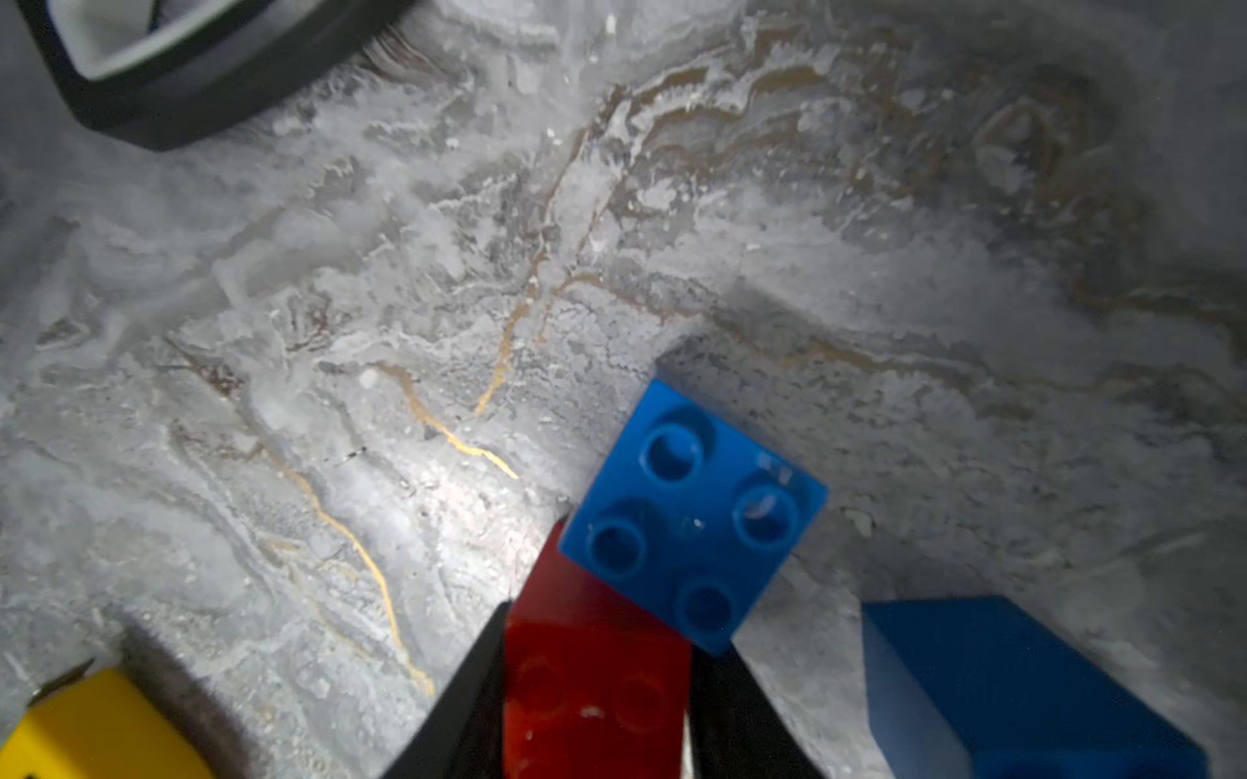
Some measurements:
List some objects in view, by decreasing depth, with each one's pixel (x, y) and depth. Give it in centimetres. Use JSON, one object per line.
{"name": "black plastic object", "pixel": [252, 56], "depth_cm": 9.4}
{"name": "blue block", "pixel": [977, 688], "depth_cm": 7.8}
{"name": "blue toy brick", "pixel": [687, 517], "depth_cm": 6.8}

